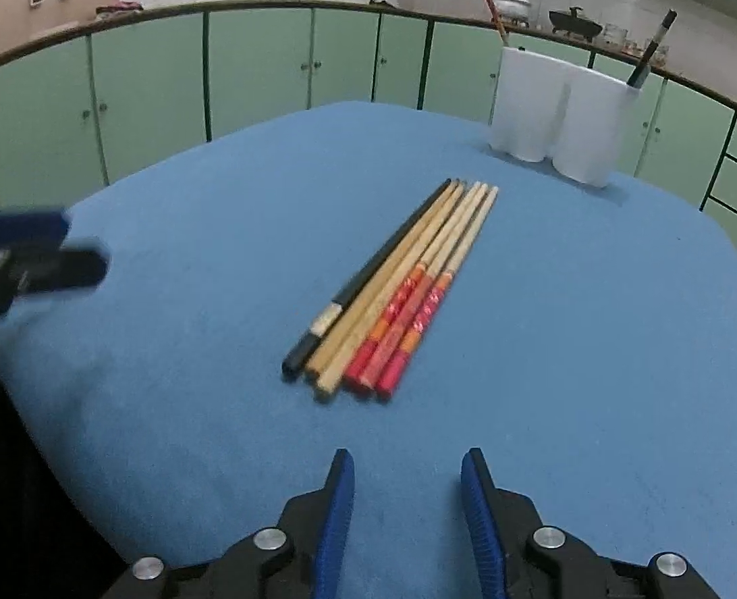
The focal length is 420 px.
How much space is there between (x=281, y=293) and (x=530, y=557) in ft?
0.525

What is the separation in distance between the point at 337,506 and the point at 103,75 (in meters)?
1.492

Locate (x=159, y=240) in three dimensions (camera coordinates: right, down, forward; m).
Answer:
(-0.133, -0.041, 0.240)

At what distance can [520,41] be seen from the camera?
5.751ft

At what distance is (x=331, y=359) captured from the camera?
0.156m

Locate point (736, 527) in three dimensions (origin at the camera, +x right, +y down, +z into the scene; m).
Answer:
(0.147, 0.086, 0.096)

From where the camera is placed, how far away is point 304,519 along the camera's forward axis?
8.3 centimetres

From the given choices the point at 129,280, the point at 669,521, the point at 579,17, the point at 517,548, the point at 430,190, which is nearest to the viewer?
the point at 517,548

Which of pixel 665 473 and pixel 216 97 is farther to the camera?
pixel 216 97

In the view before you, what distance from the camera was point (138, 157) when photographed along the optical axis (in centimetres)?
126.4

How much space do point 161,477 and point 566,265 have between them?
0.795 feet

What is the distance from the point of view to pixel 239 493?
4.54 inches

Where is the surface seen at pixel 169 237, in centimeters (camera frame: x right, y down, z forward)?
(-12.8, -4.3, 24.3)

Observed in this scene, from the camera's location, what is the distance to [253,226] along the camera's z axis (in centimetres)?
25.2

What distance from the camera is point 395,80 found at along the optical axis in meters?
2.081

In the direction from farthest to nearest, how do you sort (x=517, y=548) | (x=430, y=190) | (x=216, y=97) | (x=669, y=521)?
(x=216, y=97)
(x=430, y=190)
(x=669, y=521)
(x=517, y=548)

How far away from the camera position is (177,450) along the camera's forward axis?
126 mm

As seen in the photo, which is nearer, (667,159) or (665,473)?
(665,473)

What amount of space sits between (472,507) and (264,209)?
233 mm

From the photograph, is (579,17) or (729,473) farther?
(579,17)

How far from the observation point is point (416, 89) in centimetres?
224.6

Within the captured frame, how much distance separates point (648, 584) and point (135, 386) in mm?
178

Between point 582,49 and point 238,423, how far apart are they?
2198 mm
